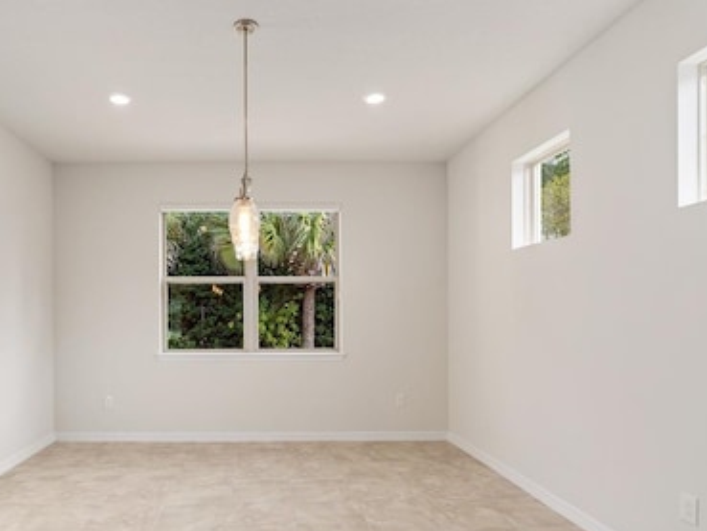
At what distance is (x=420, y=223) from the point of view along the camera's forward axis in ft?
19.8

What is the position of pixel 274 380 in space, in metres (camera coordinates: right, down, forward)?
(-0.75, 1.09, 5.72)

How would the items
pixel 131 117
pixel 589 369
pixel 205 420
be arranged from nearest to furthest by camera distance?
pixel 589 369 → pixel 131 117 → pixel 205 420

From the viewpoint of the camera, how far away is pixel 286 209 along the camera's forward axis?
589 centimetres

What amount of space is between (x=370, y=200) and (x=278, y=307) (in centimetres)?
135

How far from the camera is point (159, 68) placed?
359 centimetres

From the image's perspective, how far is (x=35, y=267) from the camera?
5.07 m

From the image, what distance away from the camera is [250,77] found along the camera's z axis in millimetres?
3806

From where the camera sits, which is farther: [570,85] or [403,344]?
[403,344]

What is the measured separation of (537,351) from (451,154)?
2.37m

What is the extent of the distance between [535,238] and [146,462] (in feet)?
11.2

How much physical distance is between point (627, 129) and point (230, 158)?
11.3ft

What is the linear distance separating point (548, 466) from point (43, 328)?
13.9ft

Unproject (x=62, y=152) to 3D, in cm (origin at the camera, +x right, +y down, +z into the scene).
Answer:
(-256, -99, 525)

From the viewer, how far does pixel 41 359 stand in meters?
5.13

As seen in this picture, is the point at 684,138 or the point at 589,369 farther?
the point at 589,369

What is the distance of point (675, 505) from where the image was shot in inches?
107

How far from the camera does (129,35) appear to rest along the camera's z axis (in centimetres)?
316

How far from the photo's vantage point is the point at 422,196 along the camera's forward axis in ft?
19.9

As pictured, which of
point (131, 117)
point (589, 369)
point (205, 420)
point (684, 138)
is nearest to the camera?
point (684, 138)

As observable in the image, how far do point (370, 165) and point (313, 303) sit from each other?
1.42m

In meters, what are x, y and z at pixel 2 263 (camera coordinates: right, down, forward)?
(-2.66, -0.02, 4.41)

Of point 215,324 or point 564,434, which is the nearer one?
point 564,434
